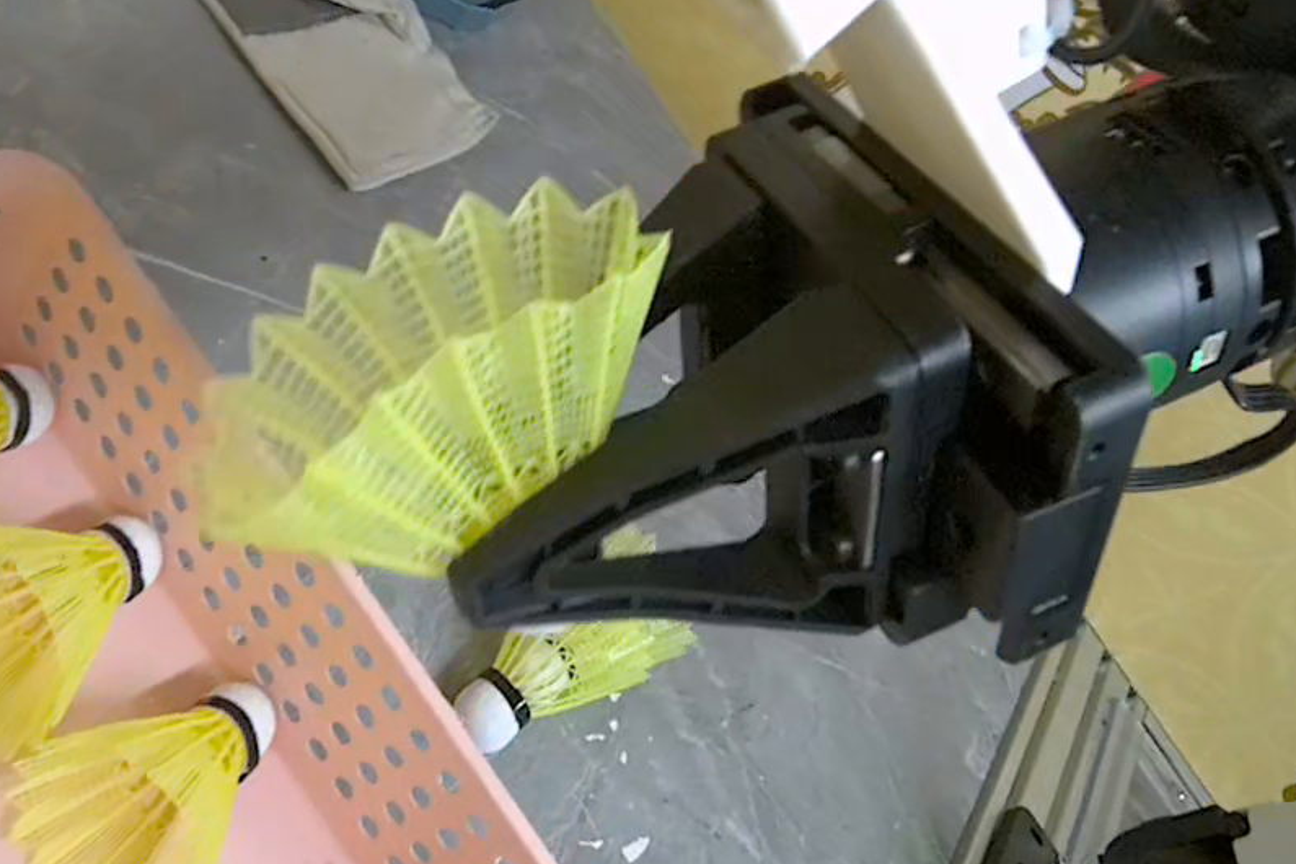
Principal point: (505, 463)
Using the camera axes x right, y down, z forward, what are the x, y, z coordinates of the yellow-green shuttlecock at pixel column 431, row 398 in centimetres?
(-1.2, -0.6, 15.1)
